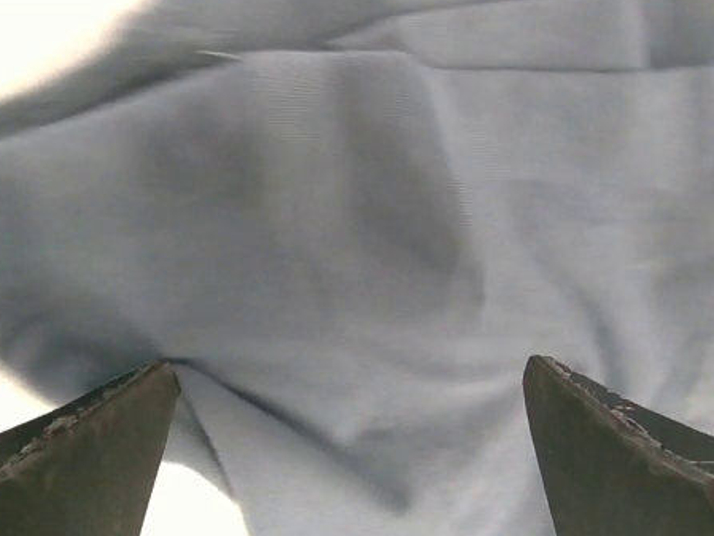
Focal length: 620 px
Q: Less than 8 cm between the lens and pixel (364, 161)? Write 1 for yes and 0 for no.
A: 0
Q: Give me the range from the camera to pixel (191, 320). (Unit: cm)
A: ~14 cm
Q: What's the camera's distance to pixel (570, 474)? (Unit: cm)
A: ~12 cm
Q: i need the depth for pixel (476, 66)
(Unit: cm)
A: ~16 cm
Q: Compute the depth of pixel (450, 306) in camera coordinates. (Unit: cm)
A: ~17 cm
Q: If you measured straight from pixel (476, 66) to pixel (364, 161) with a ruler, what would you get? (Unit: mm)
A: ~38 mm
